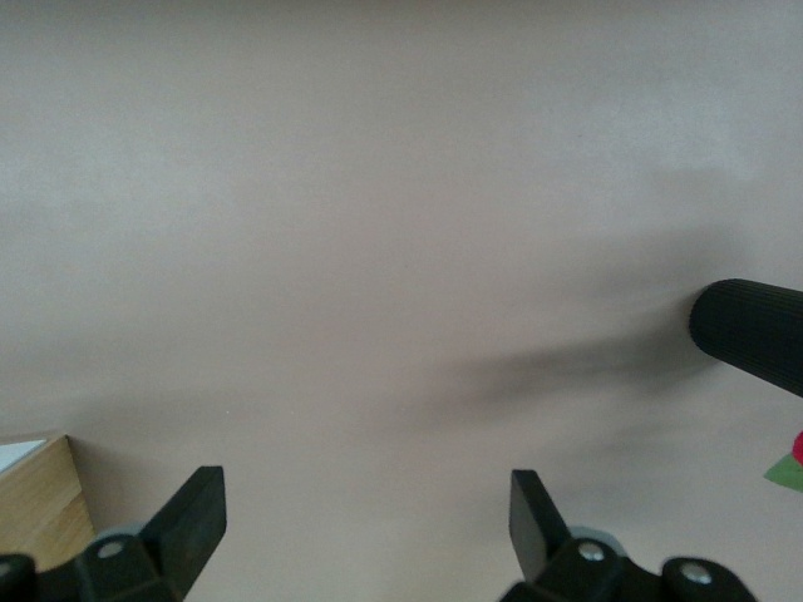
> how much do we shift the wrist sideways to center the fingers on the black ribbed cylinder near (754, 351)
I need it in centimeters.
right by 34.2
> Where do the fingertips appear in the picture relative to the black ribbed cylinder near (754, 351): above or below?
below
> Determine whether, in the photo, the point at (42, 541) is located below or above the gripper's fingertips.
below
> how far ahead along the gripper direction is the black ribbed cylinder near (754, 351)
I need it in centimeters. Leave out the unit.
28.4
